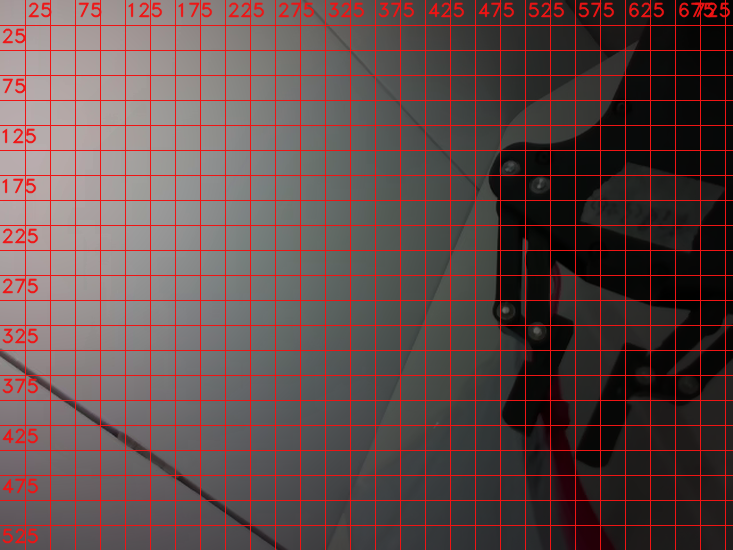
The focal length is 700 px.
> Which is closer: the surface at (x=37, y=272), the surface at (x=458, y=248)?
surface at (x=37, y=272)
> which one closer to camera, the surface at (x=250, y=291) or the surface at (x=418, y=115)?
surface at (x=250, y=291)
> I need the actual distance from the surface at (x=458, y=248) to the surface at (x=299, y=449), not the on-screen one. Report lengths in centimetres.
27.9
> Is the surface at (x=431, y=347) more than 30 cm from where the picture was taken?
Yes
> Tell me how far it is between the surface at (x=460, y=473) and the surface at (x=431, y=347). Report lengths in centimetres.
16.6
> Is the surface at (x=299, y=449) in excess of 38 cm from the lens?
Yes
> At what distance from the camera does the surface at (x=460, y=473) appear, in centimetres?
44.9
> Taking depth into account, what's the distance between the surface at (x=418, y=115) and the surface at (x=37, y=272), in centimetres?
40.4
